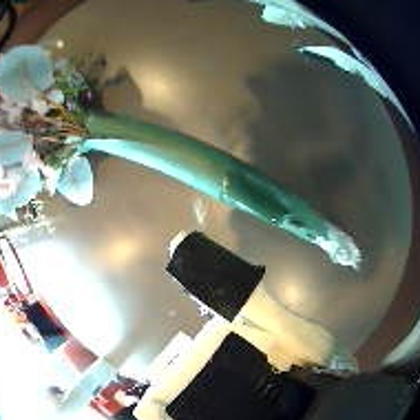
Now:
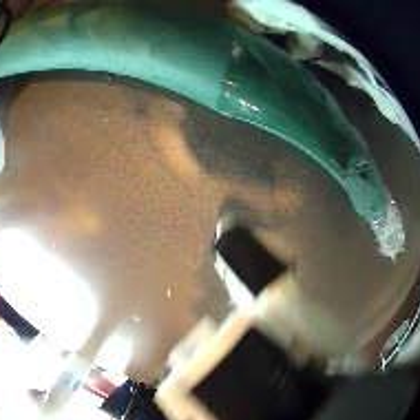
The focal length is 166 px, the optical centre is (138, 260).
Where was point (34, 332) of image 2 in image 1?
[60, 340]
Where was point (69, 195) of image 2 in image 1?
[140, 227]
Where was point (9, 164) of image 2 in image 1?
[97, 199]
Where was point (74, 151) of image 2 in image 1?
[148, 203]
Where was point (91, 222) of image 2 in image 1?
[152, 244]
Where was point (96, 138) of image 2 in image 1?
[162, 198]
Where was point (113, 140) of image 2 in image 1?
[172, 201]
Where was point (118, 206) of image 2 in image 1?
[170, 237]
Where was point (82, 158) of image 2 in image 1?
[153, 207]
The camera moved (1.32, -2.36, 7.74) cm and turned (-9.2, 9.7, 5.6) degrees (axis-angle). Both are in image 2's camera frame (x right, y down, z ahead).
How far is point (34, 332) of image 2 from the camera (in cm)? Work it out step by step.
In image 1: (60, 340)
Lens distortion: too large to triangulate
Depth by eye ≈ 95.4 cm
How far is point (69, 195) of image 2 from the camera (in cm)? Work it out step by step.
In image 1: (140, 227)
Lens distortion: too large to triangulate
Depth by eye ≈ 10.7 cm
